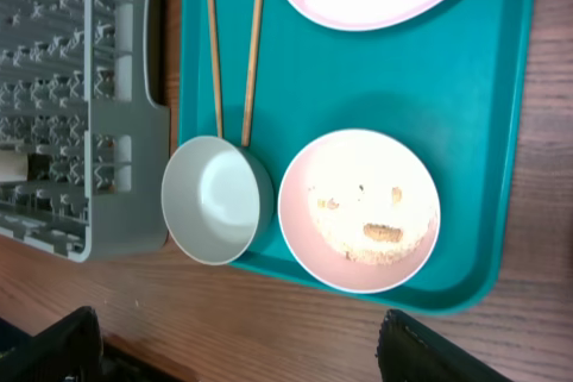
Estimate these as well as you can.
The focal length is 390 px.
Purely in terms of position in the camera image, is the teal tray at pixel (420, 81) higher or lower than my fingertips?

higher

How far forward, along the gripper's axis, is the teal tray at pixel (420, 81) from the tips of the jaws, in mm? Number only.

231

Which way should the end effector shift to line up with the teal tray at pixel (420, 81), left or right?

right

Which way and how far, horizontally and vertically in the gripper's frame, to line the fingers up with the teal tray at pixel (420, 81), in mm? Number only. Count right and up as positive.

139, 23

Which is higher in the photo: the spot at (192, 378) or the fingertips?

the fingertips

